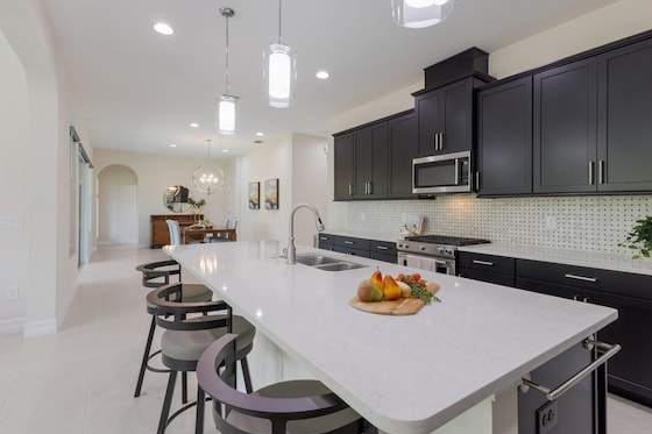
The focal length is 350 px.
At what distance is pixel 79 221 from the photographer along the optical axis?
255 inches

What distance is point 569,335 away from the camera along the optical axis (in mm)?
1034

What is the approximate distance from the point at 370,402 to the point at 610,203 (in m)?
2.85

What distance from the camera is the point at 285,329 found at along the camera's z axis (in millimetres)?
1116

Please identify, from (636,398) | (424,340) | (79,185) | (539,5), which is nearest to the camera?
(424,340)

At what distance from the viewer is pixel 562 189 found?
2653 millimetres

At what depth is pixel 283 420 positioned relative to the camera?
805mm

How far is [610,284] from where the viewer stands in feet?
7.16

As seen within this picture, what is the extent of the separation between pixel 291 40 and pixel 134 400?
308cm

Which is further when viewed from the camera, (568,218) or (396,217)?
(396,217)

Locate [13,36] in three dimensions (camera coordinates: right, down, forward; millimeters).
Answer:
(-2290, -1325, 2597)

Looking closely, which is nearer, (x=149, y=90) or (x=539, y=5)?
(x=539, y=5)

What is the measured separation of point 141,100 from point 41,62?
210 cm

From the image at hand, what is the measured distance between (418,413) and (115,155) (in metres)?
10.8

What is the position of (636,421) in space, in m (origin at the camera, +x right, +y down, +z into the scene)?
(1.80, 1.19, 2.02)

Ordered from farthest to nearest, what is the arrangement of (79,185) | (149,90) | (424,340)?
(79,185) → (149,90) → (424,340)

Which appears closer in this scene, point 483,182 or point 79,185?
point 483,182

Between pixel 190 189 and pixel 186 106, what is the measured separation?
569 centimetres

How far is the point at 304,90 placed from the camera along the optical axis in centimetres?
454

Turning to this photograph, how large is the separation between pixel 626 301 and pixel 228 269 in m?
2.43

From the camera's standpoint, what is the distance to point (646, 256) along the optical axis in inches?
90.0

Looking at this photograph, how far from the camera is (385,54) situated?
3.45m

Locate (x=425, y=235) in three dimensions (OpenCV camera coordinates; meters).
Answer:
(1.15, 0.21, 4.03)
